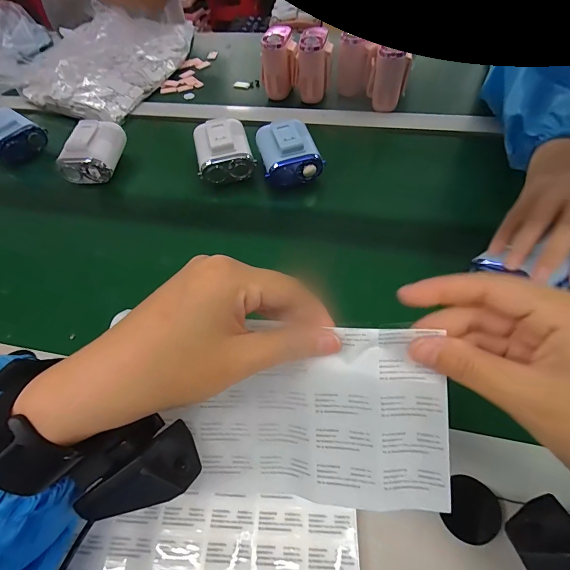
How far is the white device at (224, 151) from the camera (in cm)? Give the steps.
Edges: (224, 118), (224, 183)
Actual size: about 8.3 cm
Apparent size = 183 - 118 = 65 px
Focal length: about 350 px
Depth = focal length * actual size / apparent size = 350 * 8.3 / 65 = 44.7 cm
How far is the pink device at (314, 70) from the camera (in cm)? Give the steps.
Edges: (317, 26), (307, 104)
Actual size: about 12.1 cm
Apparent size = sqrt((317 - 307)^2 + (104 - 26)^2) = 79 px
Depth = focal length * actual size / apparent size = 350 * 12.1 / 79 = 53.6 cm
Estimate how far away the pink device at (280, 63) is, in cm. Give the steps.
Edges: (278, 25), (278, 101)
Actual size: about 11.9 cm
Apparent size = 101 - 25 = 76 px
Depth = focal length * actual size / apparent size = 350 * 11.9 / 76 = 54.8 cm
